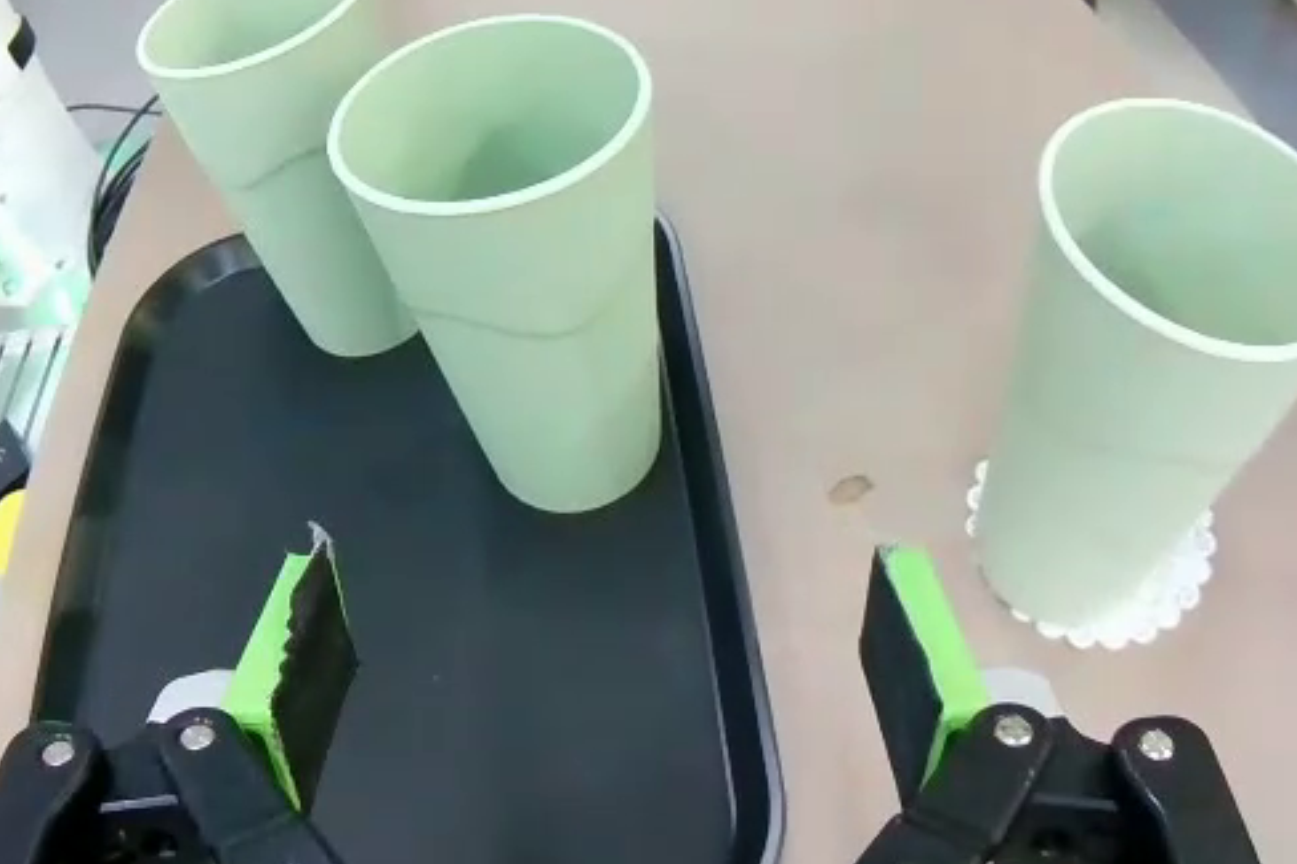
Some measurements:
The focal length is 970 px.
### To put the coaster at (x=1170, y=594) where the black tray at (x=556, y=721) is, should it go right or left in the photo?
left

### In the wrist camera image, does the tray cup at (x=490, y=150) need to be moved right or left to be at the coaster at (x=1170, y=594)?
right

### Compared with 2 inches, is the tray cup wider? Reply YES or NO.
YES

### Which way in the image, up or down, should the robot move the tray cup to put it at the black tray at (x=556, y=721)?
down

### Which vertical direction in the frame gets the coaster at (x=1170, y=594) over to the tray cup?
up

